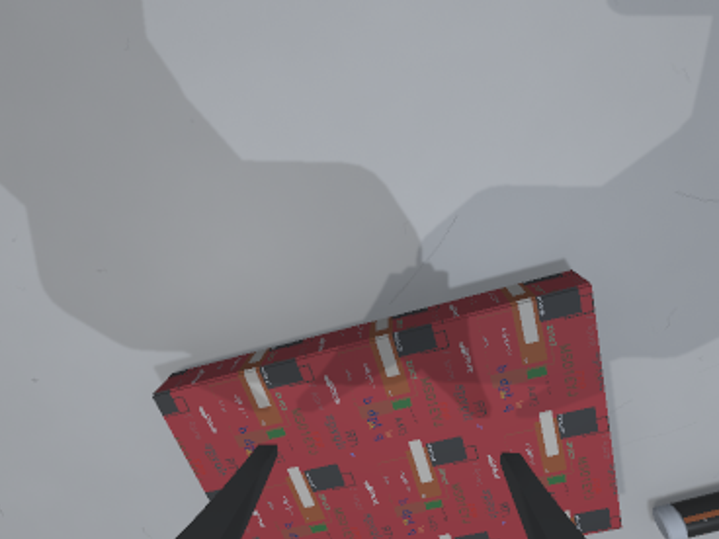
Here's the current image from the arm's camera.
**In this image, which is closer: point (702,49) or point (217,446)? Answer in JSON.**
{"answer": "point (702,49)"}

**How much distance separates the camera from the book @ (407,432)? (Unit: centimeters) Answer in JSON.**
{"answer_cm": 17.8}

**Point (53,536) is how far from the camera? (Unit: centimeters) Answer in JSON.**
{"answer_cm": 23.5}

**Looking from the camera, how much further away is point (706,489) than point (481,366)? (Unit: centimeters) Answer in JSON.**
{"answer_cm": 2.9}

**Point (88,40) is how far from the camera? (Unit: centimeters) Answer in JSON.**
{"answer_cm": 16.6}

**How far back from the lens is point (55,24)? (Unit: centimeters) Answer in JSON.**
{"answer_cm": 16.5}

